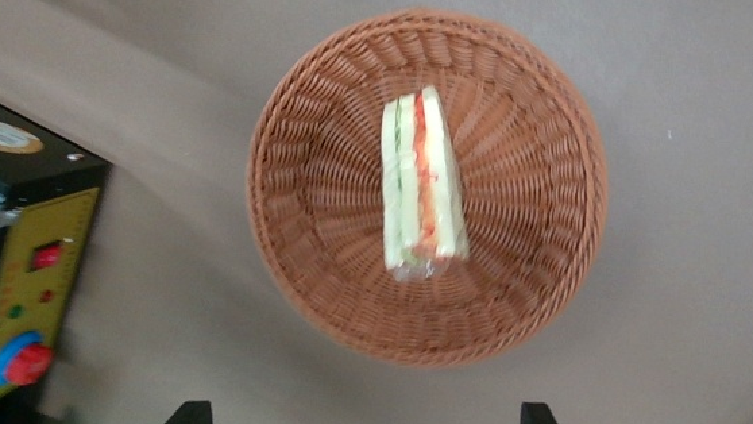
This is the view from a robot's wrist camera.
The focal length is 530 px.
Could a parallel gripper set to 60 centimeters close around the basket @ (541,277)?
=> yes
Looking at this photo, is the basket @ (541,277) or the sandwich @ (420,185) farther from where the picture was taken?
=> The basket, by depth.
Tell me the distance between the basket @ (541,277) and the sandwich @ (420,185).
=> My estimate is 0.15 meters.
